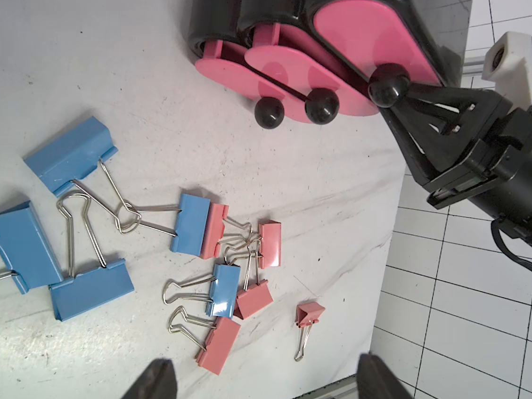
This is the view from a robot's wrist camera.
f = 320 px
> How far to go forward till I'm level with the clip seen at (13, 228)?
0.099 m
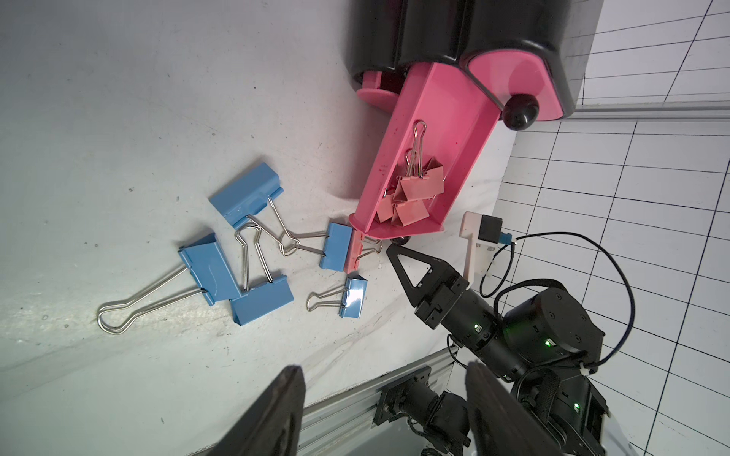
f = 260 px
> How far to go forward till I'm level with the black knob seen at (521, 111)?
0.191 m
